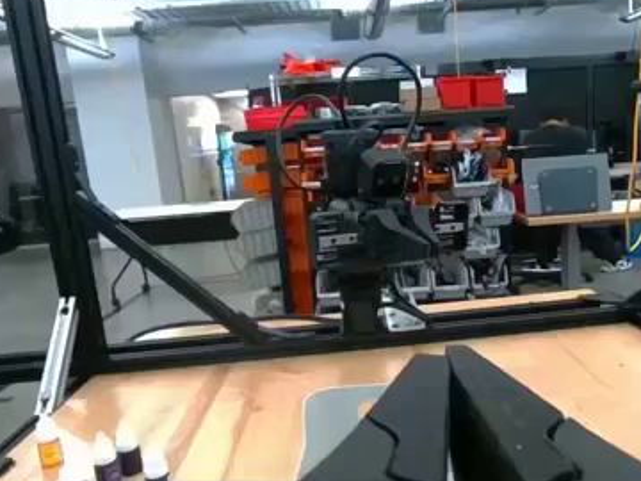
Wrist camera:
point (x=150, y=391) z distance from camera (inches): 27.8
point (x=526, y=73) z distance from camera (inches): 176.0
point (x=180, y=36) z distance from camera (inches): 197.8
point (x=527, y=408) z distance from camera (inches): 2.8
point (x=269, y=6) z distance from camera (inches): 193.2
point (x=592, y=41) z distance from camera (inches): 184.9
